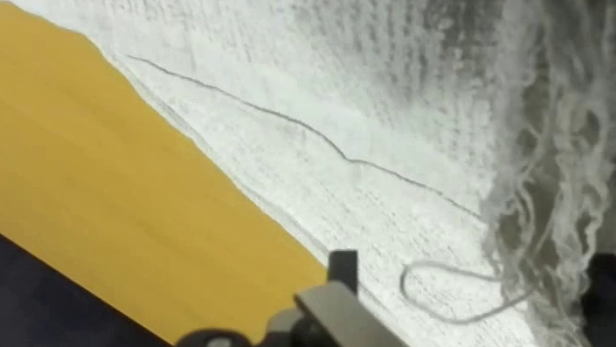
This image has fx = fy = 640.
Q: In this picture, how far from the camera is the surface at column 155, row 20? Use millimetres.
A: 258
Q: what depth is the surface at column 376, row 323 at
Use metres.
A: 0.115
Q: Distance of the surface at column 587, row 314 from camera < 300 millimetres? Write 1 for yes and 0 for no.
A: 1
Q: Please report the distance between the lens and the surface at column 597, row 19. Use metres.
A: 0.150
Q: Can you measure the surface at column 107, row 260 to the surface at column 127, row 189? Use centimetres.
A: 19.9
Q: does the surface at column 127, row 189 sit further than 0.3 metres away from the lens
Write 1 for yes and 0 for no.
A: 1
